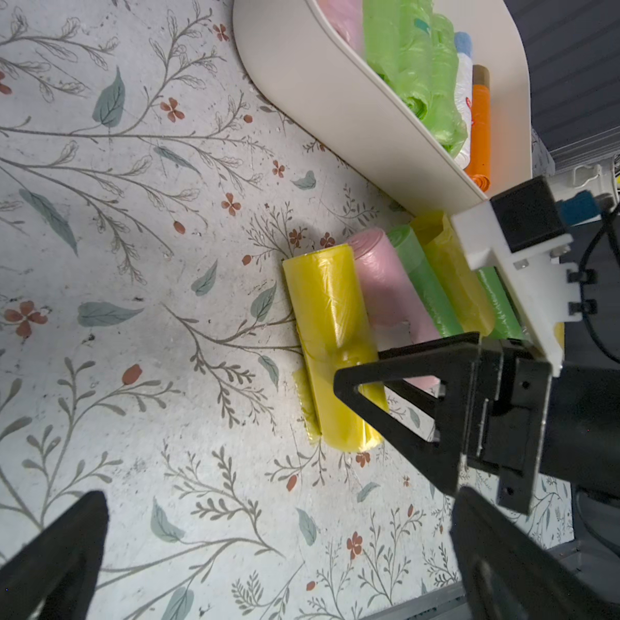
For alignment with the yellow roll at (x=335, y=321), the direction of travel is right.
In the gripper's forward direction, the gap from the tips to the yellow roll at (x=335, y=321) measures 13.4 cm.
